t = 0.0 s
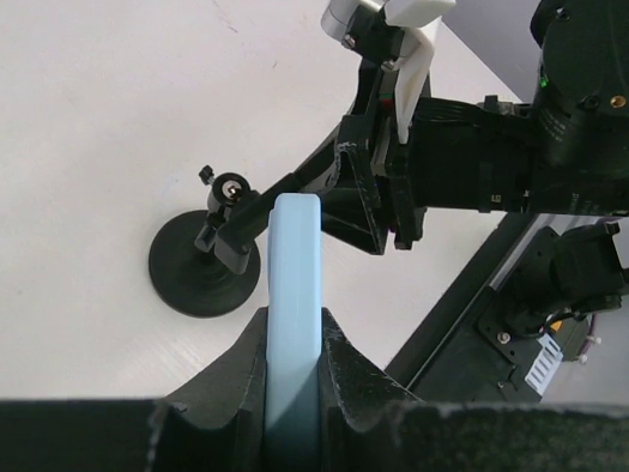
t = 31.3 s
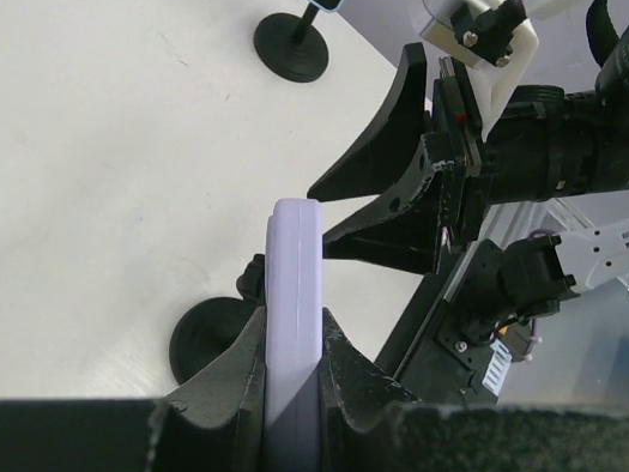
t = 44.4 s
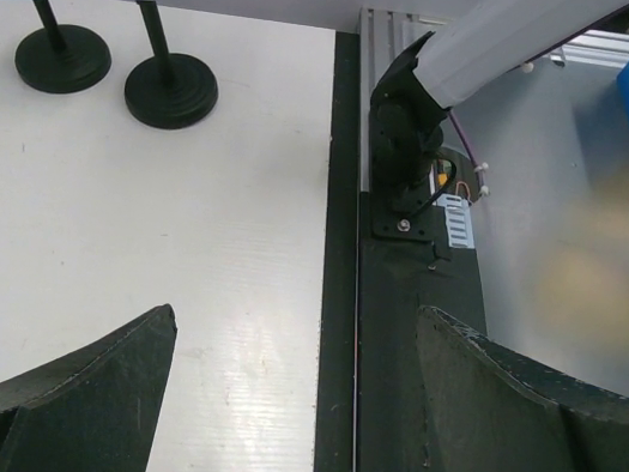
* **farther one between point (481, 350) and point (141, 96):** point (141, 96)
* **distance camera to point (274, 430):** 39.9 cm
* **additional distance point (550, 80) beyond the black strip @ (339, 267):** 20.4 cm
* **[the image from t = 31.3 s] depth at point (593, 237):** 50.3 cm
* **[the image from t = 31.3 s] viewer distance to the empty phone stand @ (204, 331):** 45.8 cm
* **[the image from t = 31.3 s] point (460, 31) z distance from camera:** 19.3 cm
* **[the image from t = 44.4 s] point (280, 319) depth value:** 45.4 cm
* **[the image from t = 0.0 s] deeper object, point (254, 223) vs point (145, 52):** point (145, 52)
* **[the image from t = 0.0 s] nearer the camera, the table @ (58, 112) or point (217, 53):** the table @ (58, 112)
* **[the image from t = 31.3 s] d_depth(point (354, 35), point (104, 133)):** 24.8 cm
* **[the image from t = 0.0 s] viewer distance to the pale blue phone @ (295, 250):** 11.7 cm
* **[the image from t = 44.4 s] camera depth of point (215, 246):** 48.6 cm
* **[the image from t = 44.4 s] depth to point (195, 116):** 56.5 cm
